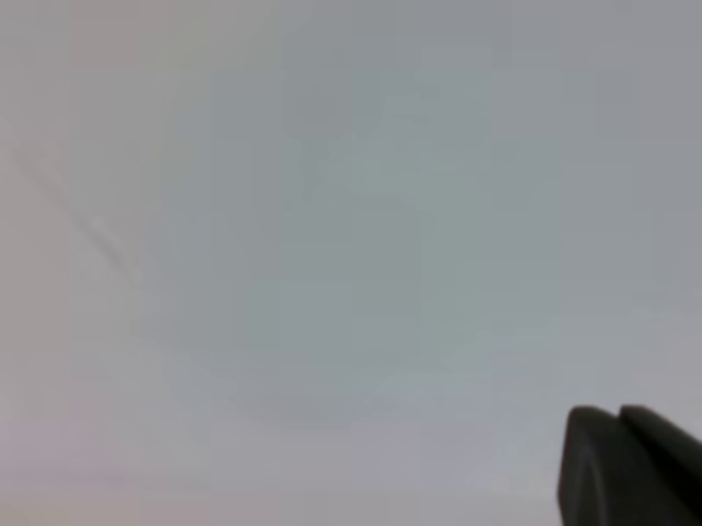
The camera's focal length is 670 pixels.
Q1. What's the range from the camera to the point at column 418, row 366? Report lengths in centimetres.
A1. Looks like 58.0 centimetres.

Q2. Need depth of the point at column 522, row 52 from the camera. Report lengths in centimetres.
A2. Around 47.7 centimetres.

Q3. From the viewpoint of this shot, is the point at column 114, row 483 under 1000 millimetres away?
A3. Yes

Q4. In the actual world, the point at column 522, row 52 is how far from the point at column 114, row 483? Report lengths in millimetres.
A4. ~481 millimetres

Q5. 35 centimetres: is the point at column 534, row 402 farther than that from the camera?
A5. Yes

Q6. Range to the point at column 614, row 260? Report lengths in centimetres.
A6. It's about 53.6 centimetres away.

